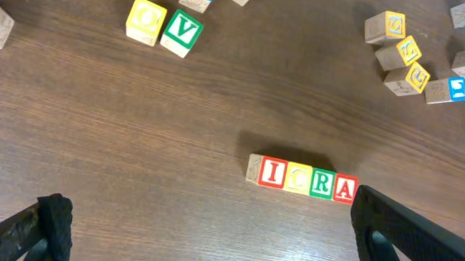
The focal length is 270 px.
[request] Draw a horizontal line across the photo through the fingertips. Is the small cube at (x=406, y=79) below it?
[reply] No.
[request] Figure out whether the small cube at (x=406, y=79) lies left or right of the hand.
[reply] It's right for the small cube at (x=406, y=79).
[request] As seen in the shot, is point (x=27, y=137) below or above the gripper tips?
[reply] In the shot, point (x=27, y=137) is above the gripper tips.
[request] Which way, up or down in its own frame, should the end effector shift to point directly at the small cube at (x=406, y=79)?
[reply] Move down.
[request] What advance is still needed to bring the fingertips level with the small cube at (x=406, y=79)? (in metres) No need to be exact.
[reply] 0.24 m from the fingertips.
